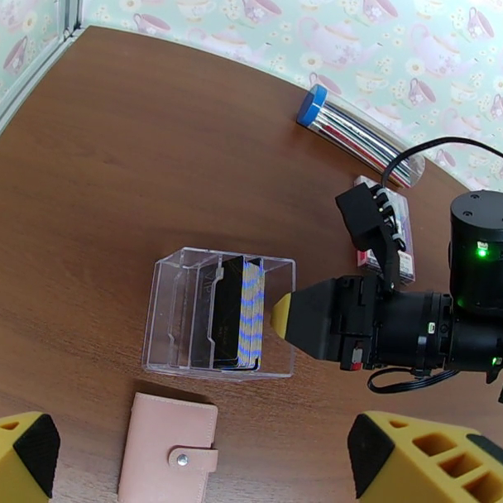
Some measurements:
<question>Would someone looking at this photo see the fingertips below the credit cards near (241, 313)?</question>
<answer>Yes.</answer>
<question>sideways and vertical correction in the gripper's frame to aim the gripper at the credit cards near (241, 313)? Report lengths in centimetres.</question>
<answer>Move the gripper 2.4 cm right and 7.8 cm down.</answer>
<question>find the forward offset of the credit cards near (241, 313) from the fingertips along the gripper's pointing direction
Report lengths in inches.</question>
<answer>I'd say 6.5 in.</answer>
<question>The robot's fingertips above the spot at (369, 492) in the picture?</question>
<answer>Yes.</answer>
